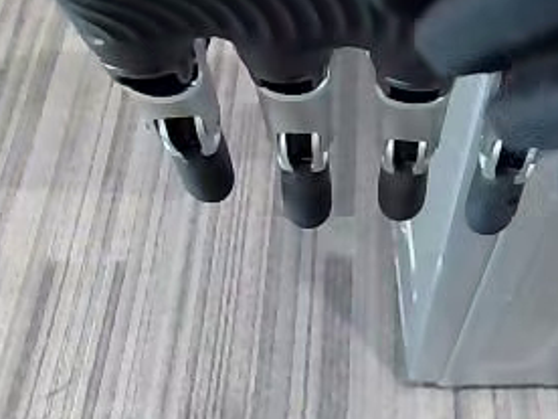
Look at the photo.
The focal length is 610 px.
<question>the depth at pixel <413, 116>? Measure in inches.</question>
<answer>5.7 in.</answer>
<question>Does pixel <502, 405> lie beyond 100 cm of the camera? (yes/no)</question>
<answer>No.</answer>
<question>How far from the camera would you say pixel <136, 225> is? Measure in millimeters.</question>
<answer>690 mm.</answer>
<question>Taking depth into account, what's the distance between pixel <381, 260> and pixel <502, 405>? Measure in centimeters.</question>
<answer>18.9 cm.</answer>
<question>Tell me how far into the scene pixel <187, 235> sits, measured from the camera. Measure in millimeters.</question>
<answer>672 mm.</answer>
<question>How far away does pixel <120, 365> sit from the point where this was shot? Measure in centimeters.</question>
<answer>61.1 cm.</answer>
